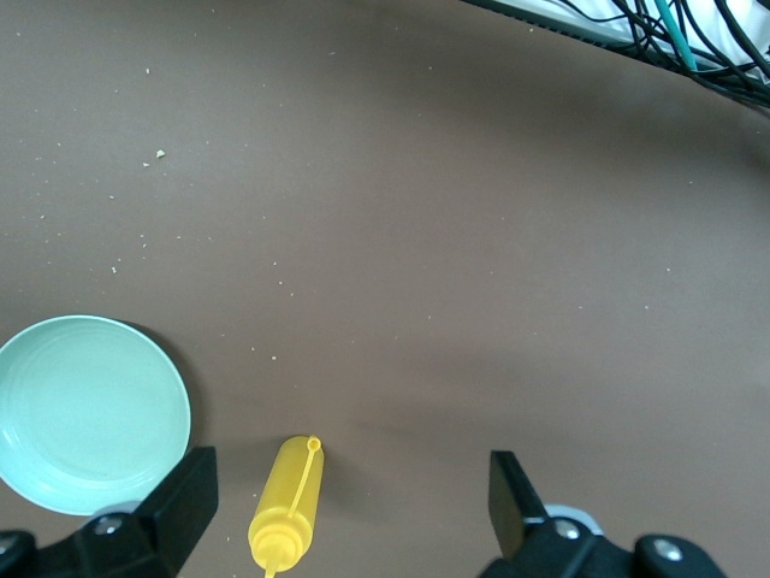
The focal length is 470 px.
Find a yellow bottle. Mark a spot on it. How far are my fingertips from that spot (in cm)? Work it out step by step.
Where the fingertips would meet: at (357, 460), depth ≈ 16.4 cm
Yellow bottle: at (284, 517), depth ≈ 34.2 cm
Forward = object depth − fingertip depth = 34.2 − 16.4 = 17.8 cm
Right of the fingertips ≈ -6.6 cm
Down from the fingertips ≈ 10.7 cm
Total distance = √(forward² + right² + down²) = √(17.8² + (-6.6)² + 10.7²) = 21.8 cm
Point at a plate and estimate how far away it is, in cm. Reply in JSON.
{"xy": [94, 403], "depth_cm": 46.3}
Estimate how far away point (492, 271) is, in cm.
47.9
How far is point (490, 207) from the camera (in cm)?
47.3
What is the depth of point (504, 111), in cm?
46.5
